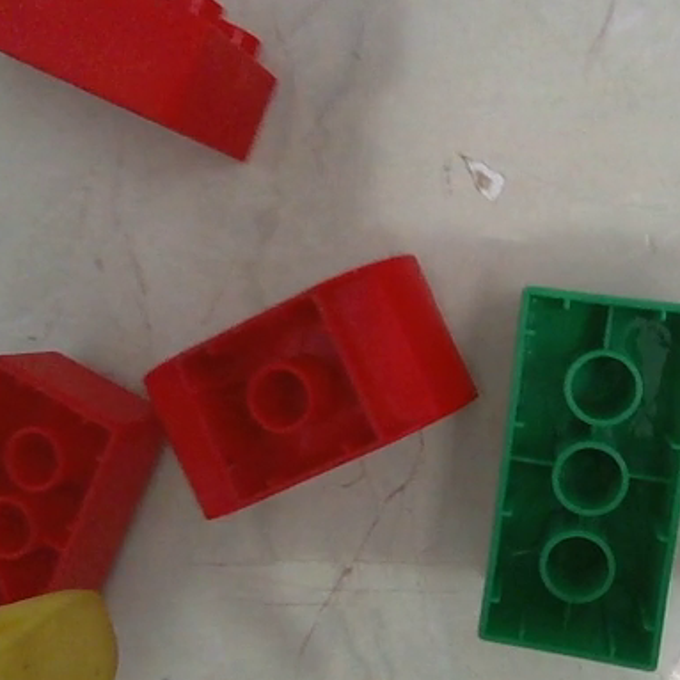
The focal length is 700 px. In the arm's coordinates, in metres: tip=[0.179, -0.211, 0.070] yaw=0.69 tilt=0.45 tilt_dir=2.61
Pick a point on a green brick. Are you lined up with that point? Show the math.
Green brick: pixel (608, 366)
Spot straight below the gripper: (481, 544)
Offset right in the picture ≈ 0.022 m
Offset up in the picture ≈ 0.033 m
Picture right, in the arm's axes = (cos(yaw), sin(yaw)) = (cos(0.69), sin(0.69)) = (0.771, 0.637)
Picture up, in the arm's axes = (-sin(yaw), cos(yaw)) = (-0.637, 0.771)
Move = offset right * picture right + offset up * picture up = 0.022 * (0.771, 0.637) + 0.033 * (-0.637, 0.771) = (-0.004, 0.039) m
Target = tip + move = (0.179, -0.211) + (-0.004, 0.039) = (0.175, -0.172) m
Distance to move = sqrt((-0.004)^2 + 0.039^2) = 0.039 m
Lined up (within 0.02 m)? 0.039 >= 0.02, so no
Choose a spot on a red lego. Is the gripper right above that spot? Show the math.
Red lego: pixel (343, 370)
Spot straight below the gripper: (481, 544)
Offset right in the picture ≈ -0.026 m
Offset up in the picture ≈ 0.033 m
Picture right, in the arm's axes = (cos(yaw), sin(yaw)) = (cos(0.69), sin(0.69)) = (0.771, 0.637)
Picture up, in the arm's axes = (-sin(yaw), cos(yaw)) = (-0.637, 0.771)
Move = offset right * picture right + offset up * picture up = -0.026 * (0.771, 0.637) + 0.033 * (-0.637, 0.771) = (-0.041, 0.009) m
Target = tip + move = (0.179, -0.211) + (-0.041, 0.009) = (0.138, -0.202) m
Distance to move = sqrt((-0.041)^2 + 0.009^2) = 0.042 m
Lined up (within 0.02 m)? 0.042 >= 0.02, so no
